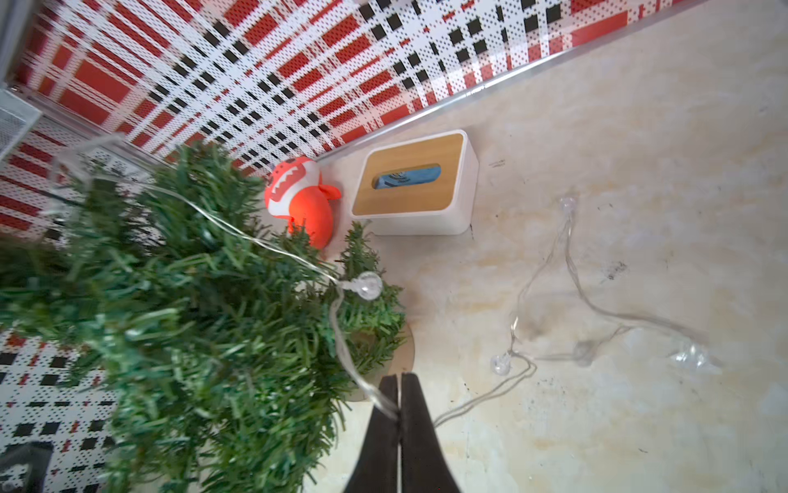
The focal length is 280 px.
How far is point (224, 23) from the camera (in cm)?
45.6
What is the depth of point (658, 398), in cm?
23.1
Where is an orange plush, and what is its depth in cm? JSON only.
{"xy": [299, 196], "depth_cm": 51.1}
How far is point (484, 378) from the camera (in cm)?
30.3
